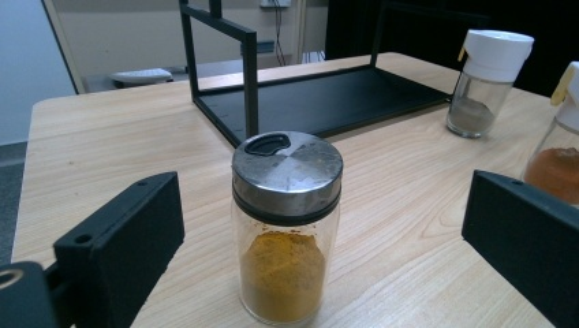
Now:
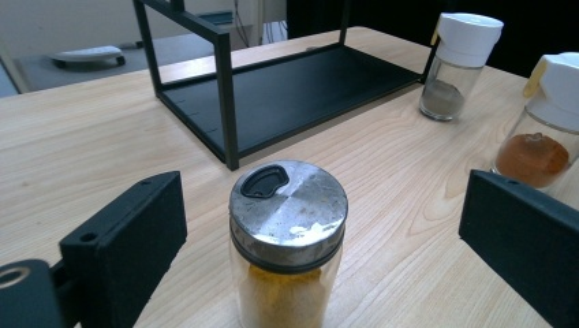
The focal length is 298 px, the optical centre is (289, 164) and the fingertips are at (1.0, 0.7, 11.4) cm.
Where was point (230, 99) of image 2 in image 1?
[253, 89]
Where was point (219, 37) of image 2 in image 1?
[246, 35]
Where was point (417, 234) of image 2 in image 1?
[430, 237]
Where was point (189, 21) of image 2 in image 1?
[224, 25]
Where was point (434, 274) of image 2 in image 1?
[446, 276]
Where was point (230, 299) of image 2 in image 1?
[232, 275]
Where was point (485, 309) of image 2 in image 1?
[499, 316]
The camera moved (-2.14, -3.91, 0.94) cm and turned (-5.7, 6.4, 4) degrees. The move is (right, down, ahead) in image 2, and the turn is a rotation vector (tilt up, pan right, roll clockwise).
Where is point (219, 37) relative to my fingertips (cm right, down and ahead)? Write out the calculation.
In image 1: (246, 35)
Lens distortion: small
With the camera's turn undone = (246, 35) rotated by (5.7, -6.4, -4) degrees = (197, -1)
Parallax in y = -1 - 37 = -38 px
Pixels from centre = -1 - 164 = -165 px
Depth = (focal length · move down - pixels from centre · move ahead) / parallax = (298 · (-3.91) - (-165) · 0.94) / (-38) = (-1165.18 - (-155.1)) / (-38) = -1010.08 / (-38) = 26.6 cm
Right of the camera = (x - centre x) · depth / focal length = (219 - 289) · 26.6 / 298 = -6.2 cm
Down from the camera = (y - centre y) · depth / focal length = (37 - 164) · 26.6 / 298 = -11.3 cm
Offset = (right, down, depth) - fingertips = (-6.2, -11.3, 26.6) - (1.0, 0.7, 11.4) = (-7.2, -12.0, 15.2) cm
Would closing now pinch that exact spot? no
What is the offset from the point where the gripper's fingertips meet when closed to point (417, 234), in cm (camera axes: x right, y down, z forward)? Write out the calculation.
In image 1: (430, 237)
Lens distortion: small
With the camera's turn undone = (430, 237) rotated by (5.7, -6.4, -4) degrees = (393, 195)
Parallax in y = 195 - 234 = -39 px
Pixels from centre = 195 - 164 = 31 px
Depth = (focal length · move down - pixels from centre · move ahead) / parallax = (298 · (-3.91) - 31 · 0.94) / (-39) = (-1165.18 - 29.14) / (-39) = -1194.32 / (-39) = 30.6 cm
Right of the camera = (x - centre x) · depth / focal length = (417 - 289) · 30.6 / 298 = 13.1 cm
Down from the camera = (y - centre y) · depth / focal length = (234 - 164) · 30.6 / 298 = 7.2 cm
Offset = (right, down, depth) - fingertips = (13.1, 7.2, 30.6) - (1.0, 0.7, 11.4) = (12.1, 6.5, 19.2) cm
Would closing now pinch that exact spot? no
